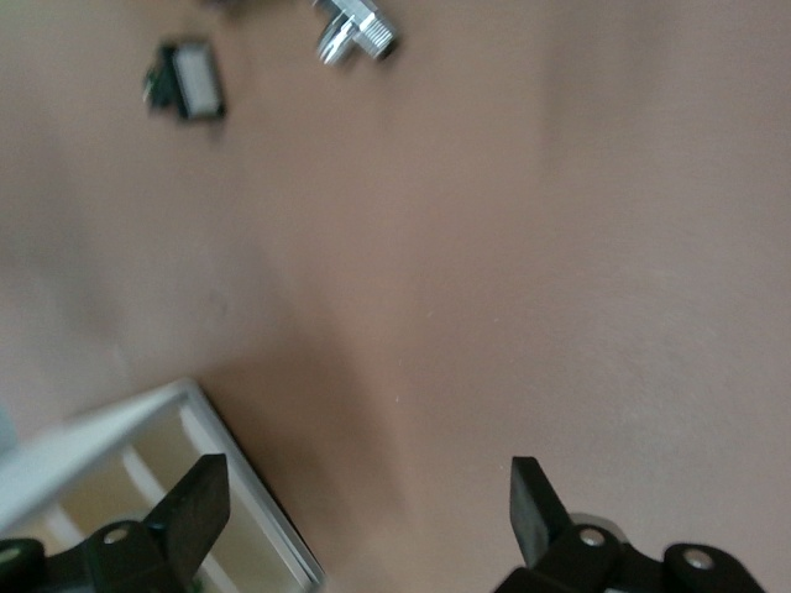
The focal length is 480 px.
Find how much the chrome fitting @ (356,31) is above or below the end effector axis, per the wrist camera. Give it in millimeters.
202 up
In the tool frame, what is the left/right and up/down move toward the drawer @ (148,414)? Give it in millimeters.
219 to the left, then 65 down
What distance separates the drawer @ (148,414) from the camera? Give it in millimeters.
435
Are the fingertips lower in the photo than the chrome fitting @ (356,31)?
yes
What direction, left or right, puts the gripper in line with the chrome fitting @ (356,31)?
left
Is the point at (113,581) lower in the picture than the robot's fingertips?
yes
